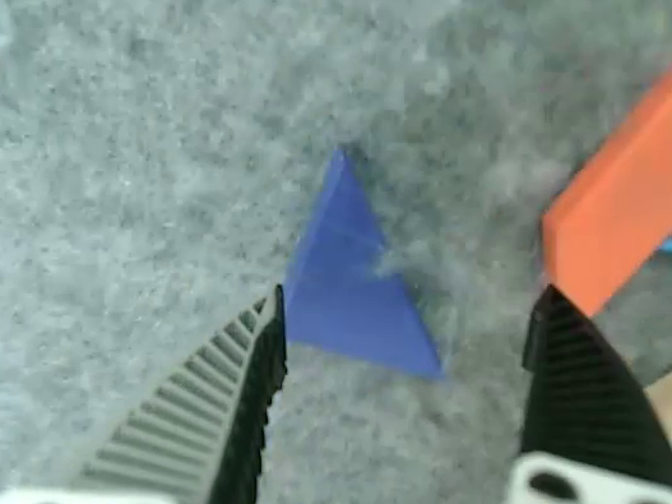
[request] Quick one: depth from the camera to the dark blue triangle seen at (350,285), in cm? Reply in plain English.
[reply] The depth of the dark blue triangle seen at (350,285) is 14.6 cm.
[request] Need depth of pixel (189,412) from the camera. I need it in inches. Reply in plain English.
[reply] Pixel (189,412) lies at roughly 3.6 in from the camera.
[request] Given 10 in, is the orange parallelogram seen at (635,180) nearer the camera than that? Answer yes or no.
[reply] Yes
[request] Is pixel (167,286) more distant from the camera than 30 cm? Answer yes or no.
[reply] No
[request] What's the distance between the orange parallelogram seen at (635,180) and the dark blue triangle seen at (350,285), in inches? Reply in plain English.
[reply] The 3D distance between the orange parallelogram seen at (635,180) and the dark blue triangle seen at (350,285) comes to 2.8 in.
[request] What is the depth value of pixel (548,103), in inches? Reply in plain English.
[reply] In camera coordinates, pixel (548,103) has a depth of 5.0 in.
